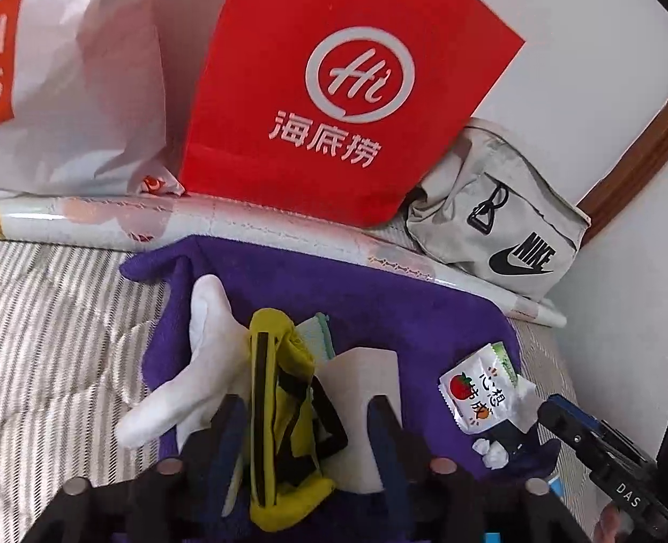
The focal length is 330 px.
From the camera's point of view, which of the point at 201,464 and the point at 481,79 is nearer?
the point at 201,464

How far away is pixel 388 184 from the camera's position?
317 millimetres

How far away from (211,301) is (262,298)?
0.249ft

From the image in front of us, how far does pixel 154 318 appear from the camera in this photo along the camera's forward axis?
198 mm

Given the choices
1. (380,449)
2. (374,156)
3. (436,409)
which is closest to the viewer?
(380,449)

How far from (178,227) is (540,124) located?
52.0cm

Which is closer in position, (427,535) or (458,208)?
(427,535)

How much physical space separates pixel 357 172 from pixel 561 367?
478 mm

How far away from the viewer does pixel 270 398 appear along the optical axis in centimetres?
13.0

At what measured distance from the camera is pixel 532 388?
0.26 metres

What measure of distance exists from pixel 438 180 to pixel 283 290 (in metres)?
0.23

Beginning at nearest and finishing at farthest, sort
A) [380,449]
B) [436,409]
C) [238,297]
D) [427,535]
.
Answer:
[427,535] < [380,449] < [238,297] < [436,409]

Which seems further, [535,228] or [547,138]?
[547,138]

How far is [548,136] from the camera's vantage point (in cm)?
42.7

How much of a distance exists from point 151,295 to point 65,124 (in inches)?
5.42

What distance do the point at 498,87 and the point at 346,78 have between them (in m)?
0.27

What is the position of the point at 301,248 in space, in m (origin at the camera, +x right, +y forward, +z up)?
(-0.025, 0.250, 0.017)

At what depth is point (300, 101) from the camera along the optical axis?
0.23m

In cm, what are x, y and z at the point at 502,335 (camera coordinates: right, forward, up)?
(19.0, 33.0, -6.5)

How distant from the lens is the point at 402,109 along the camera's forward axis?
252mm

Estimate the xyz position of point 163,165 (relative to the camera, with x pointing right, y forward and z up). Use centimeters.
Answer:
(-15.1, 26.2, 10.2)

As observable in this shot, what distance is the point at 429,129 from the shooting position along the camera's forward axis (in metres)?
0.27

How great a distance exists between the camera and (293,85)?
0.22 m
